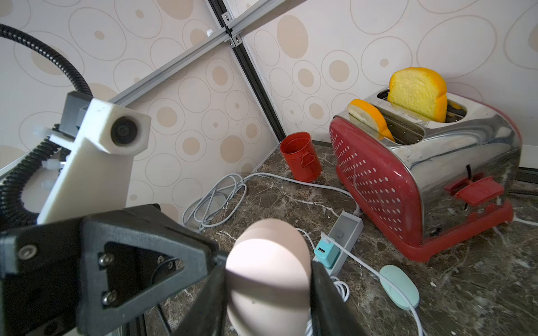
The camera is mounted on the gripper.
Could you tell me the side and height adjustment to line the gripper up with the chrome toaster @ [466, 144], in m? 0.249 m to the right and 0.005 m up in the gripper's own frame.
distance left right from fingers to the pink case @ [267, 276], in m? 0.001 m to the left or so.
Would the gripper still be short of the chrome toaster @ [466, 144] after advancing 0.08 m in the direction it points? Write 1 for yes and 0 for no. 1
